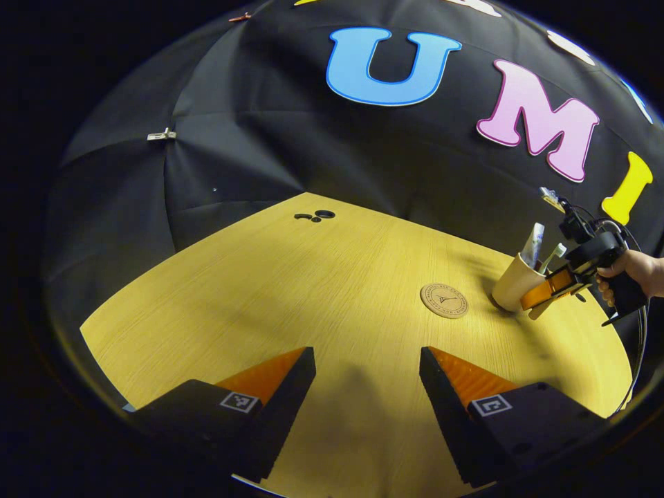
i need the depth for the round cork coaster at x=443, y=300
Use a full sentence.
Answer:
From the viewpoint of this photo, the round cork coaster at x=443, y=300 is 32.1 cm away.
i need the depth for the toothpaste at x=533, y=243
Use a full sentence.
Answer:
From the viewpoint of this photo, the toothpaste at x=533, y=243 is 26.4 cm away.
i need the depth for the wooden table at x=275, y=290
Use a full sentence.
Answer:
From the viewpoint of this photo, the wooden table at x=275, y=290 is 30.7 cm away.
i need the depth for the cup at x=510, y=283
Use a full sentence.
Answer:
From the viewpoint of this photo, the cup at x=510, y=283 is 29.3 cm away.
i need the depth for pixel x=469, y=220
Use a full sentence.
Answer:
From the viewpoint of this photo, pixel x=469, y=220 is 52.9 cm away.
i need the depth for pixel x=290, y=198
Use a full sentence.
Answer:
From the viewpoint of this photo, pixel x=290, y=198 is 64.0 cm away.
